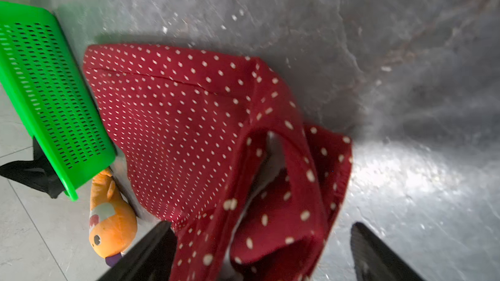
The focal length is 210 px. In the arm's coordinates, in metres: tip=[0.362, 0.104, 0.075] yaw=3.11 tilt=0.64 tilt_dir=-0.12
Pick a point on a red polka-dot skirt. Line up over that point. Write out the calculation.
Red polka-dot skirt: pixel (191, 107)
Spot straight below the gripper: (322, 158)
Gap right in the image ≈ -0.124 m
Gap up in the image ≈ 0.010 m
Image right, in the arm's axes = (cos(yaw), sin(yaw)) = (cos(3.11), sin(3.11)) = (-1.000, 0.032)
Image up, in the arm's axes = (-sin(yaw), cos(yaw)) = (-0.032, -1.000)
Move = gap right · image right + gap up · image up = -0.124 · (-1.000, 0.032) + 0.010 · (-0.032, -1.000) = (0.124, -0.014) m
New position = tip + move = (0.362, 0.104) + (0.124, -0.014) = (0.486, 0.090) m
Distance to move = √(0.124² + (-0.014)²) = 0.125 m
Already lined up (within 0.02 m)? 0.125 ≥ 0.02, so no
